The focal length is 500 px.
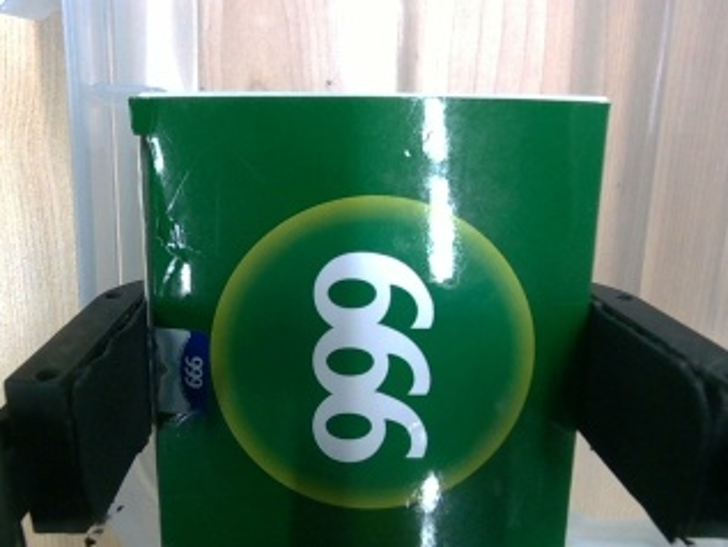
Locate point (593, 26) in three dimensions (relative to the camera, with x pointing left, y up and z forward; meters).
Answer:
(-0.085, 0.092, 0.194)

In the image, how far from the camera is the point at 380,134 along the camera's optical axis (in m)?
0.07

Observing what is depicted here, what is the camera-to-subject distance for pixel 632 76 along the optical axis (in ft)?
0.65

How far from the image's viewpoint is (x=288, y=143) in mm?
75

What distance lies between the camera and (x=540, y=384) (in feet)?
0.28

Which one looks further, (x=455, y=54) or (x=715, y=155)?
(x=715, y=155)

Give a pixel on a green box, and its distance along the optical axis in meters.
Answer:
(368, 309), 0.079 meters

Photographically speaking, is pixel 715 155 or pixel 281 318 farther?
pixel 715 155

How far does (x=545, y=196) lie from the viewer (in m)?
0.08

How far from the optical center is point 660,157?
0.676 ft

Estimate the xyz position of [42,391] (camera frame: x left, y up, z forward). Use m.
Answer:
(0.040, -0.015, 0.058)

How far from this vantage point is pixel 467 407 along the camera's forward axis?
0.08 m

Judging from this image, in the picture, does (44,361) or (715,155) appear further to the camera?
(715,155)

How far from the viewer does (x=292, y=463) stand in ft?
0.27

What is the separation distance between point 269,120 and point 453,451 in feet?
0.20

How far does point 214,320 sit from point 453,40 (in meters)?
0.15
